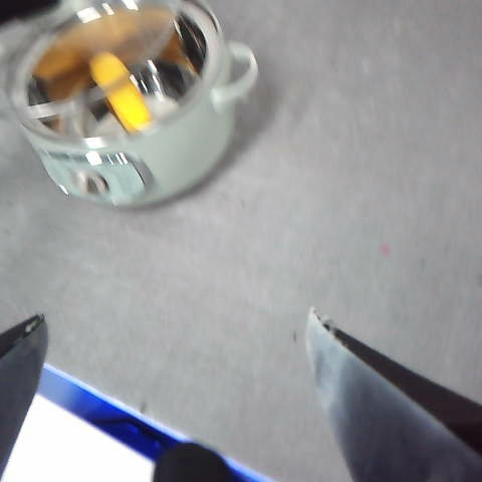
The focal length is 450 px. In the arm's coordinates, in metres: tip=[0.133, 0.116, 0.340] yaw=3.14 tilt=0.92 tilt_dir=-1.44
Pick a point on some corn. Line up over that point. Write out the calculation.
Corn: at (119, 93)
Going straight down, the gripper lands at: (244, 460)
Gap right in the picture ≈ -0.113 m
Gap up in the picture ≈ 0.369 m
Picture right, in the arm's axes = (cos(yaw), sin(yaw)) = (cos(3.14), sin(3.14)) = (-1.000, 0.002)
Picture up, in the arm's axes = (-sin(yaw), cos(yaw)) = (-0.002, -1.000)
Move = gap right · picture right + gap up · picture up = -0.113 · (-1.000, 0.002) + 0.369 · (-0.002, -1.000) = (0.112, -0.369) m
Target = tip + move = (0.133, 0.116) + (0.112, -0.369) = (0.245, -0.253) m
Length of the move = √(0.112² + (-0.369)²) = 0.386 m
Already lined up (within 0.02 m)? 0.386 ≥ 0.02, so no
